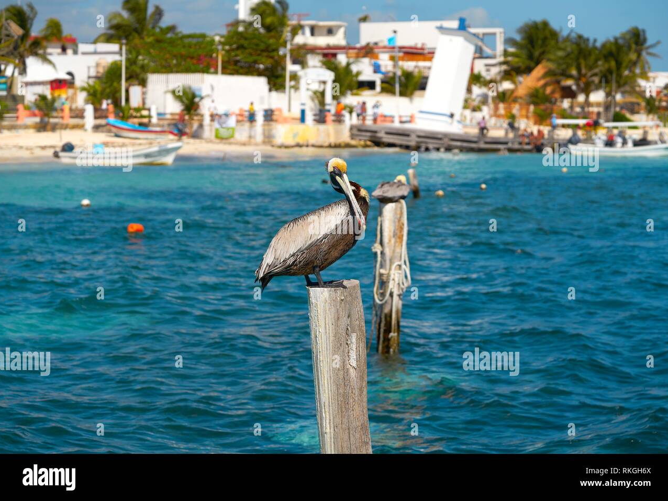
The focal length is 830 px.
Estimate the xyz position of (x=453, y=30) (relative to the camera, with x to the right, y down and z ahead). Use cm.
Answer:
(778, -1430, 5391)

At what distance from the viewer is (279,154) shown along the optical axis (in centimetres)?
4932

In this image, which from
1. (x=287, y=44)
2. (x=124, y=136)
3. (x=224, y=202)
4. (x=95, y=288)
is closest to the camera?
(x=95, y=288)

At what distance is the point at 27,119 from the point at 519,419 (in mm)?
43568

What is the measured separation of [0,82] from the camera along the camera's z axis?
53005mm

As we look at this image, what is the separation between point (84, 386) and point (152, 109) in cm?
4036

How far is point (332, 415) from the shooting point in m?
6.11

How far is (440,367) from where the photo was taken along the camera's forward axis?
13401 mm

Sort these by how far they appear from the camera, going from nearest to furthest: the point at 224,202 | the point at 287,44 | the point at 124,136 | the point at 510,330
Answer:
the point at 510,330, the point at 224,202, the point at 124,136, the point at 287,44

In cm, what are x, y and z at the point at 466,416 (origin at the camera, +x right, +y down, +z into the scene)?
(185, 233, 1159)

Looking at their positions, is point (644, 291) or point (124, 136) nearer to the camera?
point (644, 291)

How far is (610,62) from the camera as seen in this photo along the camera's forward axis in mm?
70863

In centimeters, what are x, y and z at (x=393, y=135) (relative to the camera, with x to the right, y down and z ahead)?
(389, -751, 5433)

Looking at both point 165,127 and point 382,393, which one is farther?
point 165,127

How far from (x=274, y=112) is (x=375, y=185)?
2102 cm

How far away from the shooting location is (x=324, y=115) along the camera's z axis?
56002 mm

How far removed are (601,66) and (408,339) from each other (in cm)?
6309

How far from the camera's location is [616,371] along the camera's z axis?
1340 centimetres

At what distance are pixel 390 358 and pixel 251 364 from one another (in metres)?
2.28

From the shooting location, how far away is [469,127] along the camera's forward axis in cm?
6250

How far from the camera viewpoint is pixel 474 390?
1252cm

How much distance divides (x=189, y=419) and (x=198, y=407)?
0.43 m
